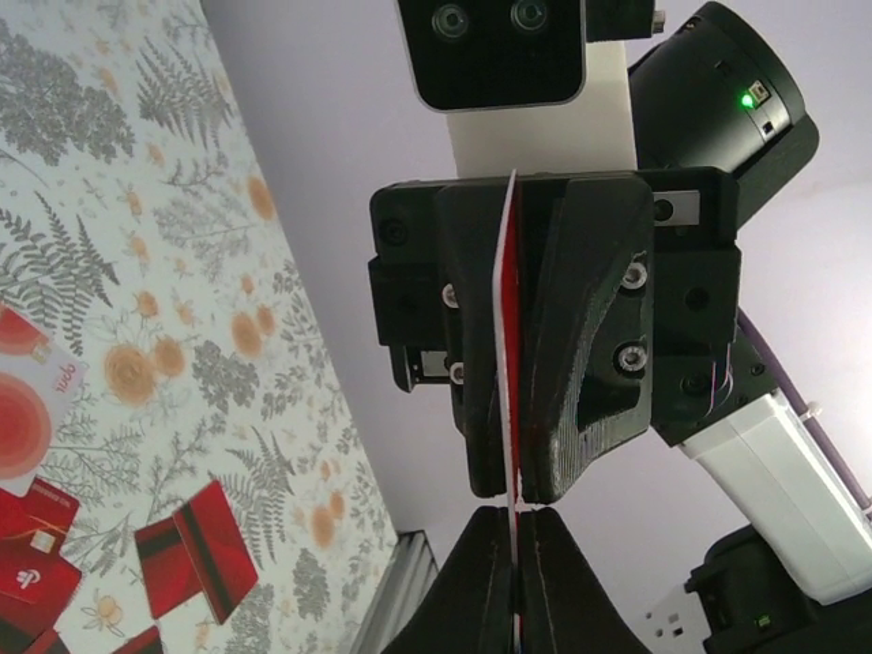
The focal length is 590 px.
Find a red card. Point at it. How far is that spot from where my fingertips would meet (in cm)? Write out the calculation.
Where the fingertips would meet: pixel (518, 538), depth ≈ 9.5 cm
Red card: pixel (205, 518), depth ≈ 40.8 cm
Ahead = object depth - fingertip depth = 40.8 - 9.5 = 31.3 cm
Right of the fingertips ≈ -21.2 cm
Down from the fingertips ≈ 10.0 cm
Total distance = sqrt(ahead^2 + right^2 + down^2) = sqrt(31.3^2 + (-21.2)^2 + 10.0^2) = 39.1 cm
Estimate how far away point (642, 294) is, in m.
0.139
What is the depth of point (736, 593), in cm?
38.7
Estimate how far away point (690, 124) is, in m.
0.205
